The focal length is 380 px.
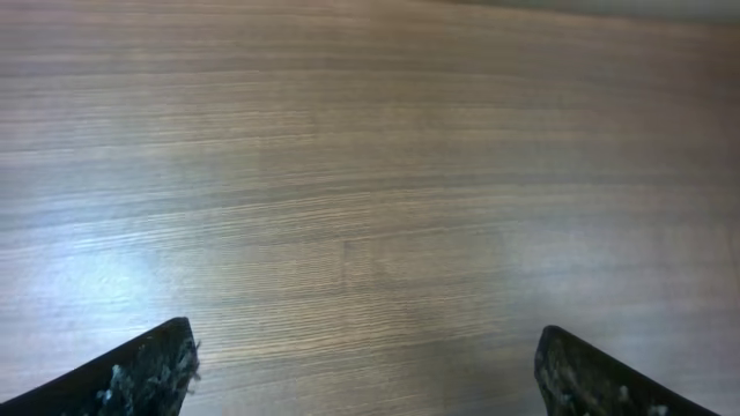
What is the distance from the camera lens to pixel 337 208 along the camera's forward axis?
1.216 feet

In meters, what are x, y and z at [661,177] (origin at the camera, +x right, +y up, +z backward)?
(0.360, 0.039, -0.459)

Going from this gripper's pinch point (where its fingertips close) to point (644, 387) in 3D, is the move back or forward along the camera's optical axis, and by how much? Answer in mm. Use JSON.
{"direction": "back", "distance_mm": 32}

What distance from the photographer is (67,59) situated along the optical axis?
35.1 cm

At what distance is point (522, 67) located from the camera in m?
0.451

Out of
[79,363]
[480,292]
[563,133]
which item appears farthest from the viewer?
[563,133]

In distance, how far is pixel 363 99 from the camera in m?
0.401

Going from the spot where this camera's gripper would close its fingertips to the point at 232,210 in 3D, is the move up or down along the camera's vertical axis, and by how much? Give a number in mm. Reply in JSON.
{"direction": "up", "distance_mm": 32}

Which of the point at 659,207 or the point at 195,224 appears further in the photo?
the point at 659,207

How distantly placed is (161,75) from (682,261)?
61.1cm

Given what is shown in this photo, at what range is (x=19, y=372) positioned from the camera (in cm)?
29.3

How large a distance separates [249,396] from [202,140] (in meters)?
0.238

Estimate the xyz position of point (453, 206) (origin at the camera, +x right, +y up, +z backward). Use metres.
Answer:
(0.088, 0.003, -0.396)

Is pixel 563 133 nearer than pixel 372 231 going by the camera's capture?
No

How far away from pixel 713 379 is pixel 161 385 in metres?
0.562

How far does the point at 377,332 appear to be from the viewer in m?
0.353

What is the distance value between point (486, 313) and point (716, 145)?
0.404 metres

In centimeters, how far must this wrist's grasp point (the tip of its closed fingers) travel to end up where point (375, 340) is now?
27.1

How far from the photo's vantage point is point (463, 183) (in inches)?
15.88

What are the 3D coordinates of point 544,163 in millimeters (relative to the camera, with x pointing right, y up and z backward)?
(199, 52, -429)

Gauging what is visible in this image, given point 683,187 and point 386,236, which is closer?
point 386,236

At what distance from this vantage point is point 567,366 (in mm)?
82

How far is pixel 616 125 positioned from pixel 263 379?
1.616ft

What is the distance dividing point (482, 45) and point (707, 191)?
339 millimetres

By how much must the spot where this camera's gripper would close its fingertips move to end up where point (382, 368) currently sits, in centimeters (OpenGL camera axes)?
(1.2, -11.4, -25.1)

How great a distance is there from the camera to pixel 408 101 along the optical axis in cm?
41.1

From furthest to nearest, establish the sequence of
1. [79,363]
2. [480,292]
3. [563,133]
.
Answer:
[563,133]
[480,292]
[79,363]
